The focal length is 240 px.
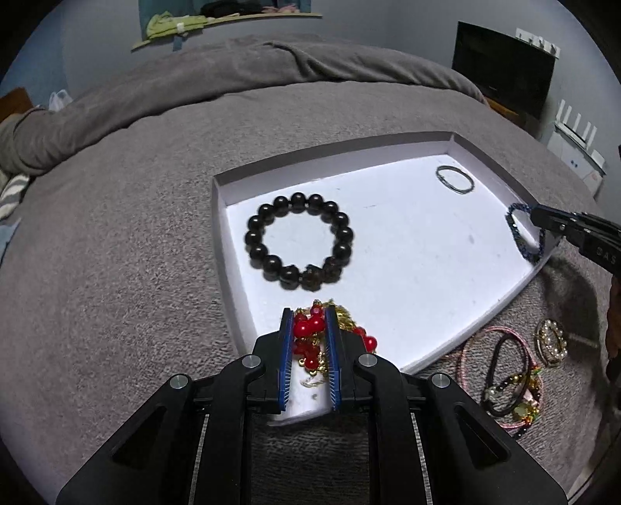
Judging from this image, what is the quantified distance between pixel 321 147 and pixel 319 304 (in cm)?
14.2

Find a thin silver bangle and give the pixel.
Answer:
(454,179)

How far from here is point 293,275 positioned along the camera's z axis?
15.1 centimetres

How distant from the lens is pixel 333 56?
1.540 feet

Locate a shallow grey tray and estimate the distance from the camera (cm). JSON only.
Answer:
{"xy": [408, 138], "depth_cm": 22.7}

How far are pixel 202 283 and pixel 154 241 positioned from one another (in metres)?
0.07

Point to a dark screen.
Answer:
[505,66]

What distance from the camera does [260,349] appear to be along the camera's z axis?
8.5 centimetres

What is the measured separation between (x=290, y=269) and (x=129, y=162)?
1.147ft

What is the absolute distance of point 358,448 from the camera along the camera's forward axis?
93mm

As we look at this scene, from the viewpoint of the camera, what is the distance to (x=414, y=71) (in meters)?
0.53

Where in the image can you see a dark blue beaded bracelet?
[519, 239]

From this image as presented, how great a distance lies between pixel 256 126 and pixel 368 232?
0.835 ft

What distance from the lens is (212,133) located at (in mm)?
311

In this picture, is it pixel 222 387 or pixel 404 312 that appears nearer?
pixel 222 387

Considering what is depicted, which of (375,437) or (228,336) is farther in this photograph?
(228,336)

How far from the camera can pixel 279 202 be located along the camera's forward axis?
7.50 inches

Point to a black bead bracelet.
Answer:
(299,241)

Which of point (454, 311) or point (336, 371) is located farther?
point (454, 311)

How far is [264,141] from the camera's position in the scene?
0.922 ft

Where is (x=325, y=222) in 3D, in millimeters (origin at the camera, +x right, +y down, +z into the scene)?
(12, -27, 190)

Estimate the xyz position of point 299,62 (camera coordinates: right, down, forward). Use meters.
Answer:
(-0.028, -0.487, 0.456)
